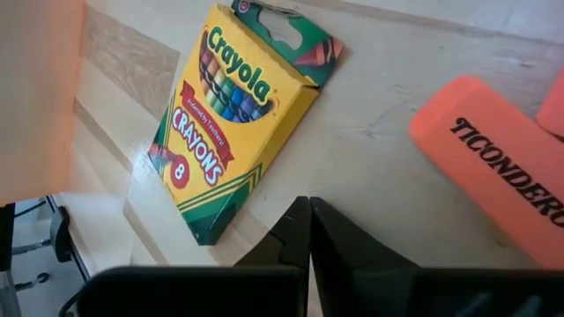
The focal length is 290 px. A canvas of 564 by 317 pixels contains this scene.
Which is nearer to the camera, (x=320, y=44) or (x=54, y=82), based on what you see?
(x=320, y=44)

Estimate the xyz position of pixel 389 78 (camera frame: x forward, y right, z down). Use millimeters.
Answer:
(87, 33, -25)

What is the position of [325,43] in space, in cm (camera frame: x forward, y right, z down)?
(9.1, 1.4, -3.7)

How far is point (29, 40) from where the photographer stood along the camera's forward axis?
23.7cm

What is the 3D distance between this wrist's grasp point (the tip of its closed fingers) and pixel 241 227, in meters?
0.03

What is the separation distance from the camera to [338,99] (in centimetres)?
9.2

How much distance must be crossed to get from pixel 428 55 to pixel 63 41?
0.29 m

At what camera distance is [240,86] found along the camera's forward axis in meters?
0.10

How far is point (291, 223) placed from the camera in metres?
0.08

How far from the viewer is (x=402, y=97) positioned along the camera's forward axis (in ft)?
0.28

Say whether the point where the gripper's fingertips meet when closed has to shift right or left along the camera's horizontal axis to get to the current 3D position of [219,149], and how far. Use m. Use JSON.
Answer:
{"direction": "left", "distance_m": 0.035}

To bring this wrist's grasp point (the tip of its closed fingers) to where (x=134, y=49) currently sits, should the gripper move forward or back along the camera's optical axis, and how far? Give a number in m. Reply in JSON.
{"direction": "forward", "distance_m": 0.059}

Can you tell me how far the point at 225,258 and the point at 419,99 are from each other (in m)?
0.10

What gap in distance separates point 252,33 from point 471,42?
0.228ft

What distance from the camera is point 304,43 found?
0.09 m

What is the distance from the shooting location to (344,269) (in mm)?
63

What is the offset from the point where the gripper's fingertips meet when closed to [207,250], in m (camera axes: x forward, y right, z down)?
(0.023, -0.045, 0.023)

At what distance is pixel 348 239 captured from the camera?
2.77 inches

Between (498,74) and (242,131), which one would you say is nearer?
(498,74)

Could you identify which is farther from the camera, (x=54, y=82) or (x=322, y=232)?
(x=54, y=82)

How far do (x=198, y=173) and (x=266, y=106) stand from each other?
0.150 ft

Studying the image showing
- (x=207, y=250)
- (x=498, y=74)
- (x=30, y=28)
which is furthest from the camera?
(x=30, y=28)

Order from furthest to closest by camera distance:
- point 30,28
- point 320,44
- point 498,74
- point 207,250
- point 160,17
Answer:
point 30,28 → point 160,17 → point 207,250 → point 320,44 → point 498,74

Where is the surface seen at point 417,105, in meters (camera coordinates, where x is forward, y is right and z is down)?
(0.082, 0.039, -0.016)

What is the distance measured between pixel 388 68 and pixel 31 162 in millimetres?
337

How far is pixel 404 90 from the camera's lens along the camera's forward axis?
8.4 cm

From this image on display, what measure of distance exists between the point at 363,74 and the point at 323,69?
0.043ft
